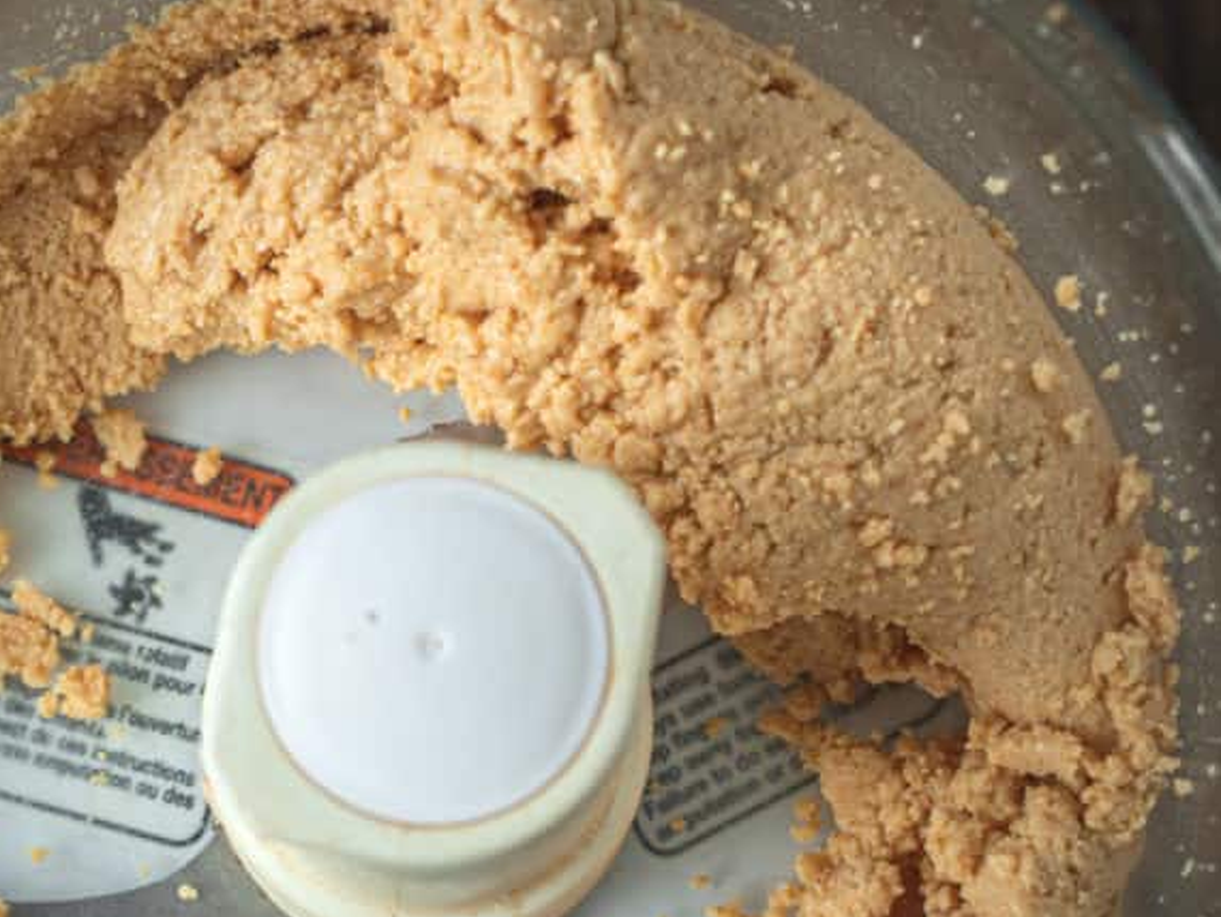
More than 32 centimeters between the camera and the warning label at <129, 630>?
Yes
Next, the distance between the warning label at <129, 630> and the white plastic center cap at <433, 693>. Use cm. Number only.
6.9
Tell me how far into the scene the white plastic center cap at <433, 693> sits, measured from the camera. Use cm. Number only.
41.5
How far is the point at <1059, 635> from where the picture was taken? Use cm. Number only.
44.7
